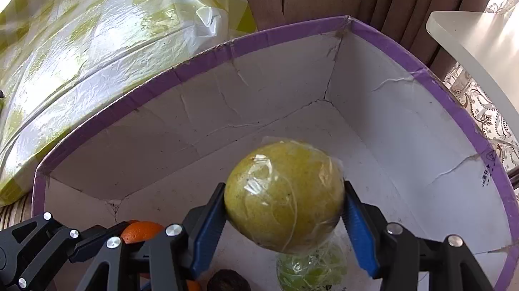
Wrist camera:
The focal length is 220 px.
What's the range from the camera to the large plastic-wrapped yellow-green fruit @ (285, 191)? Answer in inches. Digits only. 3.5
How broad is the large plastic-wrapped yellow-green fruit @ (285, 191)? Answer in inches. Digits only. 2.1
